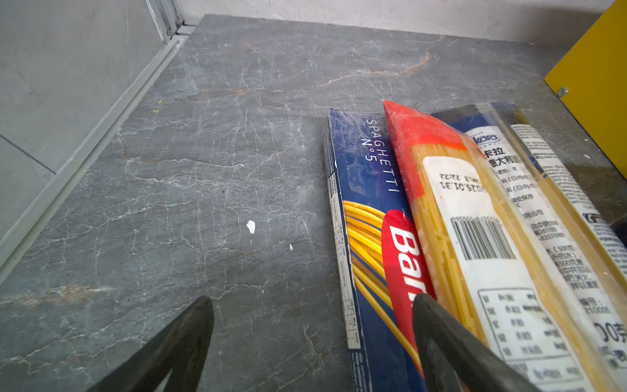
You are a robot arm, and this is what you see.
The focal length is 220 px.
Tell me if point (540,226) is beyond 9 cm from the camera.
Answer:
yes
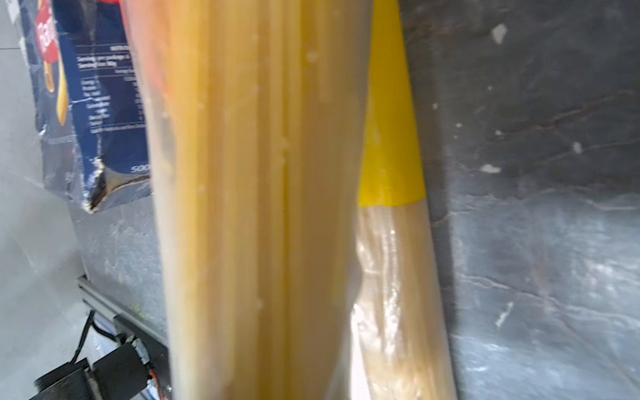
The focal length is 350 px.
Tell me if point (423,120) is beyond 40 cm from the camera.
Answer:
no
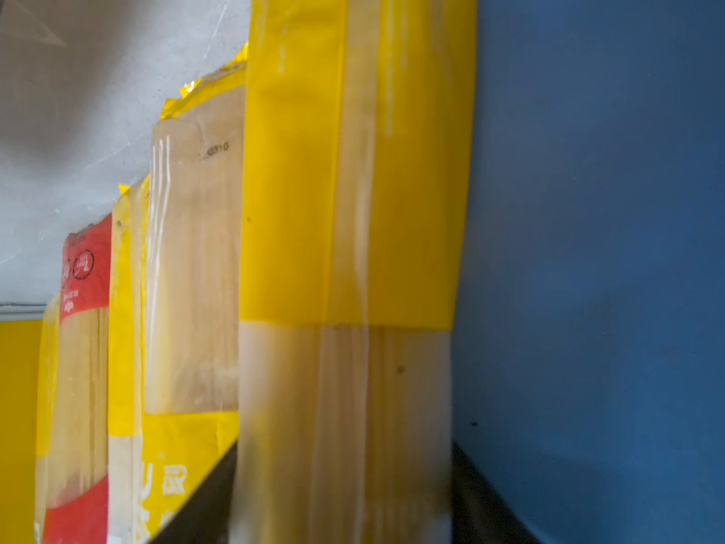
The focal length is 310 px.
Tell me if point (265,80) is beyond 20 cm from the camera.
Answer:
no
